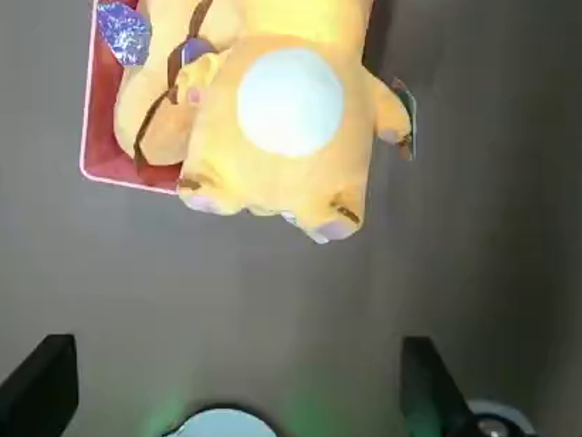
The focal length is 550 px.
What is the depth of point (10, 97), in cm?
61.2
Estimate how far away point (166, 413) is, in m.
0.714
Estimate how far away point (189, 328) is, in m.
0.679
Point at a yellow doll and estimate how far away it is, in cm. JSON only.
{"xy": [293, 109], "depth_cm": 38.6}
